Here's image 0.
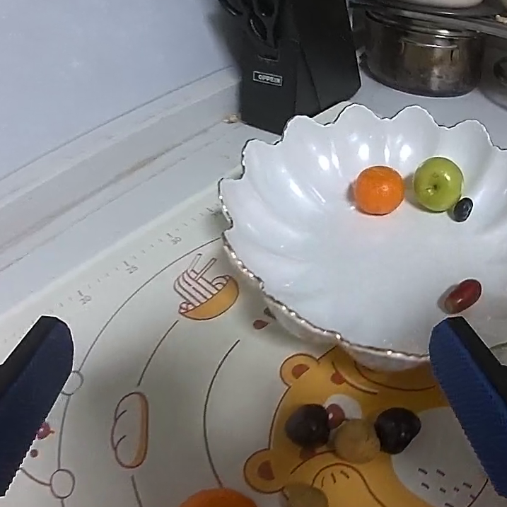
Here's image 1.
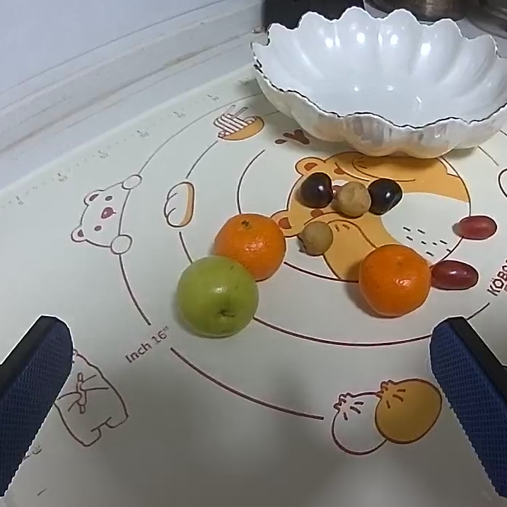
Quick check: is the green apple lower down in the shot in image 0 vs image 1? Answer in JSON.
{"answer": "no"}
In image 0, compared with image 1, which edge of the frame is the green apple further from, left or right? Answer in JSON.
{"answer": "left"}
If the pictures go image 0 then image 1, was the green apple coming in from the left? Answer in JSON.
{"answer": "no"}
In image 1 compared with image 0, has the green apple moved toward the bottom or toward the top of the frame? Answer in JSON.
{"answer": "toward the bottom"}
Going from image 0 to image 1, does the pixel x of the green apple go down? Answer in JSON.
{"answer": "yes"}
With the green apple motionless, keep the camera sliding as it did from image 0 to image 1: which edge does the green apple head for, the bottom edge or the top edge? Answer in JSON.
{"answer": "the bottom edge"}
